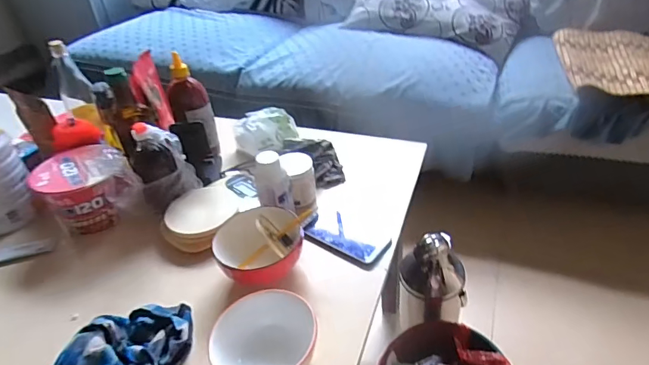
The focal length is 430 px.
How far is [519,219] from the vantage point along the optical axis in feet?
5.223

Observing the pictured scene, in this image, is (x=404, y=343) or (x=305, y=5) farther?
(x=305, y=5)

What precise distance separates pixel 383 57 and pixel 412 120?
286 mm

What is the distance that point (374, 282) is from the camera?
68.1cm

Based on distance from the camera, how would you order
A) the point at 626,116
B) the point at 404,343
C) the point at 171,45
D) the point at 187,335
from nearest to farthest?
the point at 187,335 → the point at 404,343 → the point at 626,116 → the point at 171,45

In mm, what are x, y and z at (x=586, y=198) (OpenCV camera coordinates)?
(1101, 68, 1699)

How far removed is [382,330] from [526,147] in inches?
29.11

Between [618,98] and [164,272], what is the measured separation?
51.17 inches

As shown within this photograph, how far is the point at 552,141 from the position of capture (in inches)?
50.65

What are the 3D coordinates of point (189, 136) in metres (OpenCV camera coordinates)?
(-0.264, -0.092, 0.876)

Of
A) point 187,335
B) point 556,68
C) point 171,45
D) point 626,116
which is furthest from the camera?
point 171,45

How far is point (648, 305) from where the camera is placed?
4.311ft

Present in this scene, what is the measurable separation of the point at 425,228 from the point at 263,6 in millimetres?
1375

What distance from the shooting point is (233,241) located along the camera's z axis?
2.253ft

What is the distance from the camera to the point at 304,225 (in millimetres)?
777

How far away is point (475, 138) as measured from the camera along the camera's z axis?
138.9cm

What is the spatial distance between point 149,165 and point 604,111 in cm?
124.2

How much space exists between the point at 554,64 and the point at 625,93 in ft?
1.255

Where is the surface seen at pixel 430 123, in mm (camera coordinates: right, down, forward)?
(364, -201, 1420)

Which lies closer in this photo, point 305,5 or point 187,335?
point 187,335

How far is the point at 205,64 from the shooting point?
1.805m

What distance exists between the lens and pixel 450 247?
3.088ft
